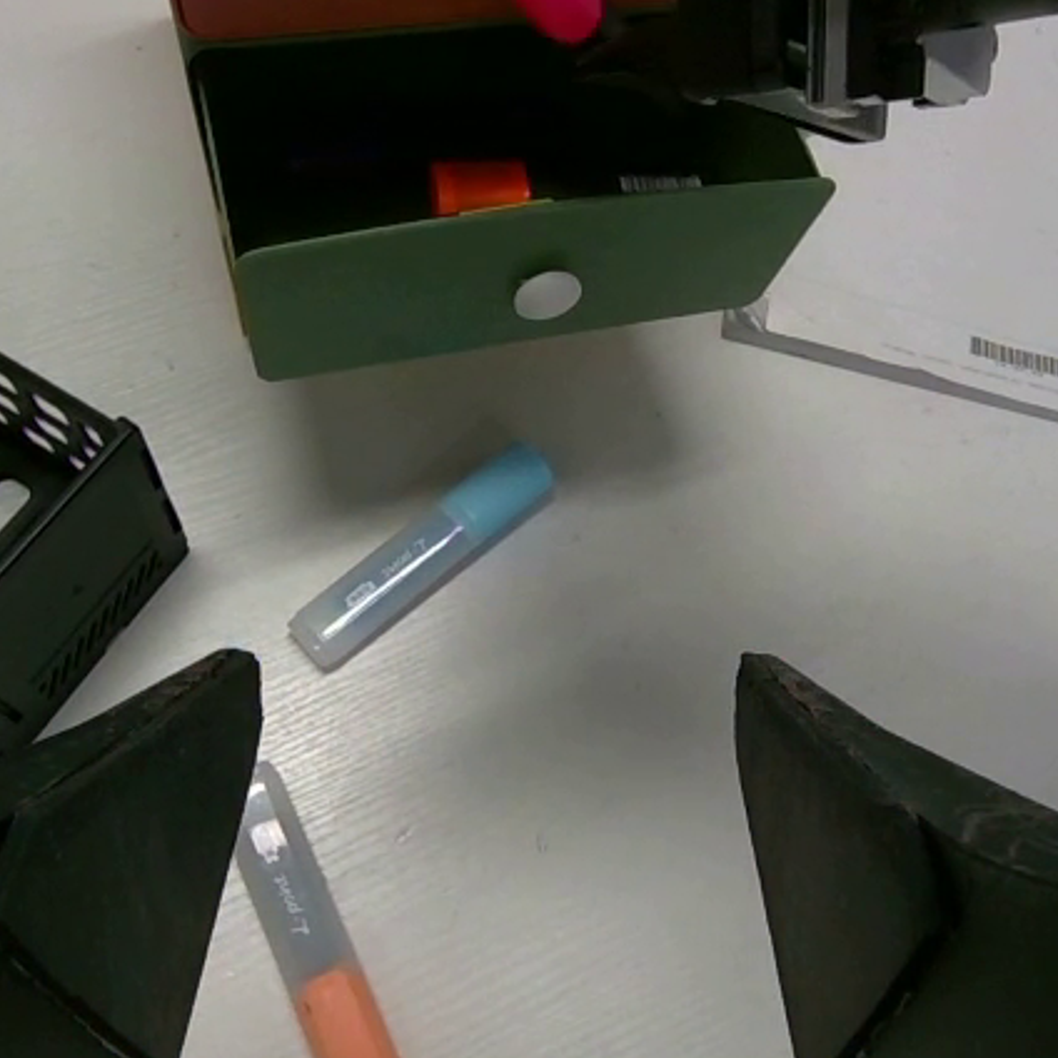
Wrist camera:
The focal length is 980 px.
What would you say the width of the blue-capped marker @ (482, 507) is (mm)? Number only.
=> 24
i need the depth for the orange pen @ (350, 1041)
Use mm. Number only.
=> 304
Work out how far the blue-capped marker @ (482, 507) is from the camera's viewpoint. Use mm. Number only.
=> 378
For the log: distance between the orange cap @ (465, 183) and the orange pen @ (350, 1041) (mm)? Number only.
=> 283
